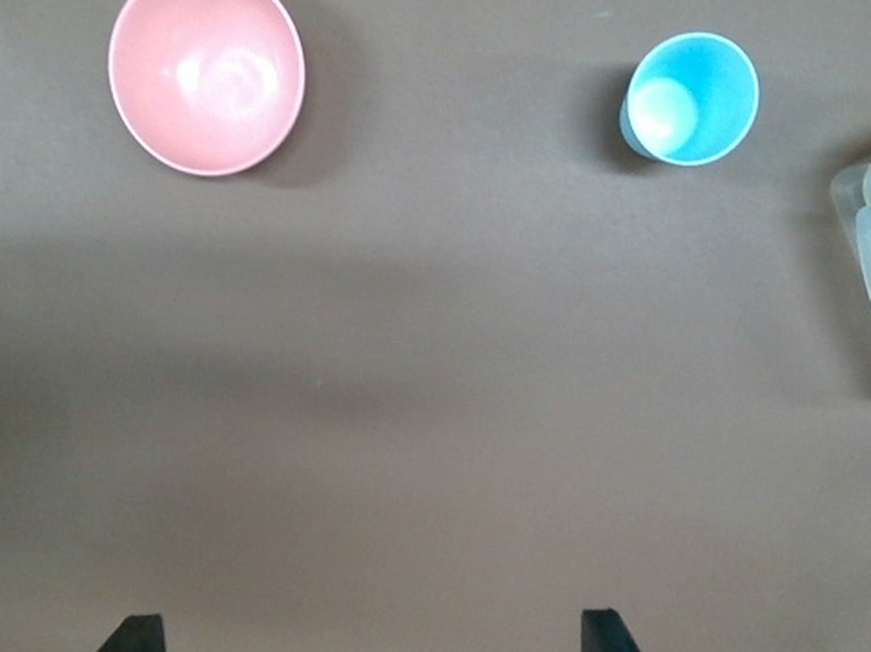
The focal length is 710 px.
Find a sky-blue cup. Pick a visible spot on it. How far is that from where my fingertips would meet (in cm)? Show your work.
Where the fingertips would meet: at (377, 620), depth ≈ 16.4 cm
Sky-blue cup: at (693, 97), depth ≈ 48.4 cm
Ahead = object depth − fingertip depth = 48.4 − 16.4 = 32.0 cm
Right of the fingertips ≈ 19.7 cm
Down from the fingertips ≈ -24.4 cm
Total distance = √(ahead² + right² + down²) = √(32.0² + 19.7² + (-24.4)²) = 44.8 cm
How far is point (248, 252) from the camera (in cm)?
54.1
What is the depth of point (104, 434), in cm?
58.5
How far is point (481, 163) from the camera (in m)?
0.51
